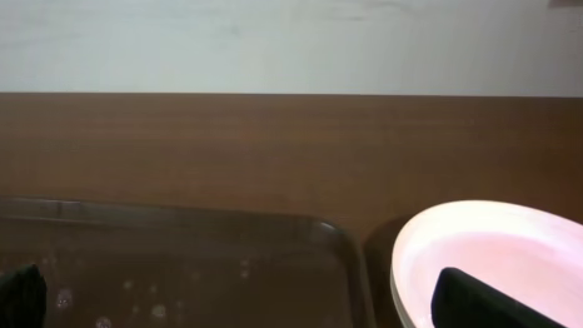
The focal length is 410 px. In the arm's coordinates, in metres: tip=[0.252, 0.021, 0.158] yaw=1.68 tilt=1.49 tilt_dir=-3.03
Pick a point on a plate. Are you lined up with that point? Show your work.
Plate: at (553, 263)
Spot straight below the gripper: below the image
Offset right in the image ~ 0.239 m
Offset up in the image ~ 0.164 m
Image right, in the arm's axes = (cos(yaw), sin(yaw)) = (cos(1.68), sin(1.68)) = (-0.109, 0.994)
Image up, in the arm's axes = (-sin(yaw), cos(yaw)) = (-0.994, -0.109)
Move = offset right * image right + offset up * image up = 0.239 * (-0.109, 0.994) + 0.164 * (-0.994, -0.109) = (-0.189, 0.220) m
Target = tip + move = (0.252, 0.021) + (-0.189, 0.220) = (0.063, 0.241) m
Length of the move = sqrt((-0.189)**2 + 0.220**2) = 0.290 m
Lined up (within 0.02 m)? 0.290 >= 0.02, so no
